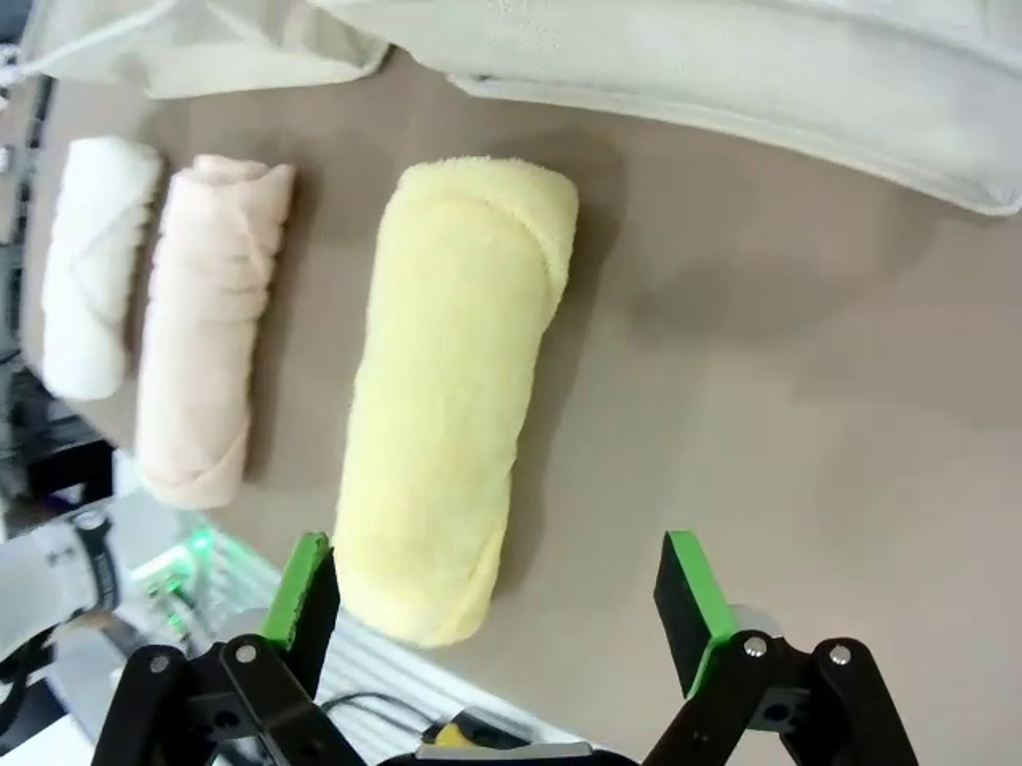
**What's the minimum gripper opening that fits around the pale yellow towel at (457, 367)?
(A) 7.0cm
(B) 2.4cm
(C) 4.1cm
(D) 1.4cm**
(A)

